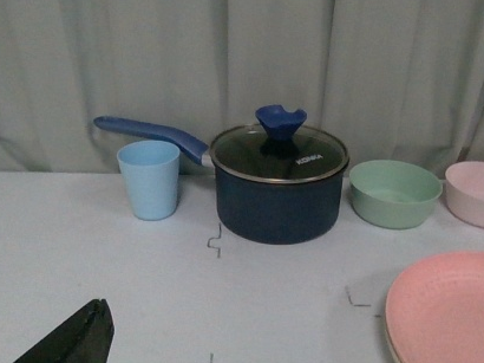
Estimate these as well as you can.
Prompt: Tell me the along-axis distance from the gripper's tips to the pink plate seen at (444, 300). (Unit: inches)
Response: About 10.9 inches.

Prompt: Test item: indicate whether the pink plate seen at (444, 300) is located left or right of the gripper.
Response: I'm going with right.

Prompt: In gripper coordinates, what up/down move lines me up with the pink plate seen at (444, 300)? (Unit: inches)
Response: It's 9.7 inches down.

